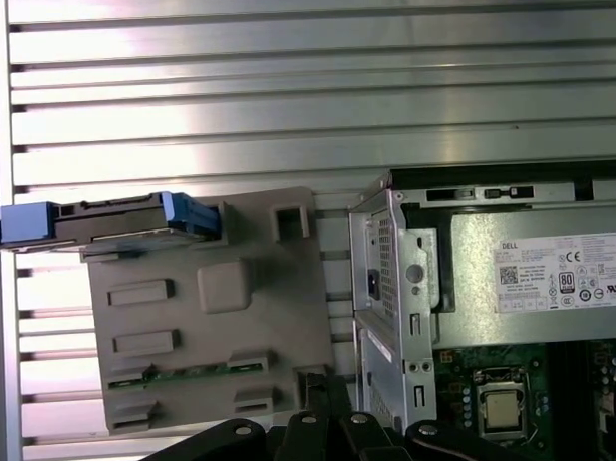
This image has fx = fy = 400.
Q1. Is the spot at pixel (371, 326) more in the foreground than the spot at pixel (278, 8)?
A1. Yes.

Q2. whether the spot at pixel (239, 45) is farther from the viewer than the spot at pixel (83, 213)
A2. Yes.

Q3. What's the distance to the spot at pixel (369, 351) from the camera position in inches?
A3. 11.8 inches from the camera.

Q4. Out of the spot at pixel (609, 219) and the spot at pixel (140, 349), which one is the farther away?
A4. The spot at pixel (140, 349), by depth.

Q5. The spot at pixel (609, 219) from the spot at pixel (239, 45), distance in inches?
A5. 13.4 inches or so.

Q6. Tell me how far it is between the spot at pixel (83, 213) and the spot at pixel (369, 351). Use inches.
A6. Around 8.5 inches.

